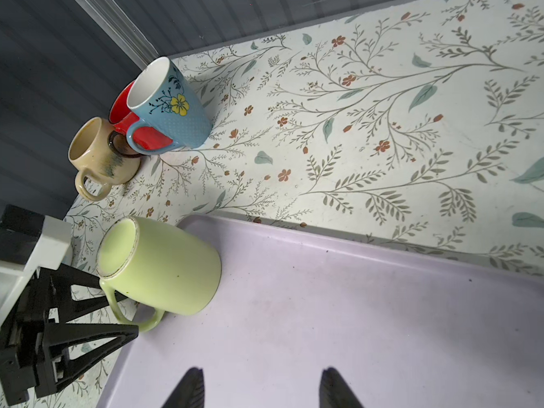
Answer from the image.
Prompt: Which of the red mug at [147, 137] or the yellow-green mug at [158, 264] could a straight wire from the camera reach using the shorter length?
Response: The yellow-green mug

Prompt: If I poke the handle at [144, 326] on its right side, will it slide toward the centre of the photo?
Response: No

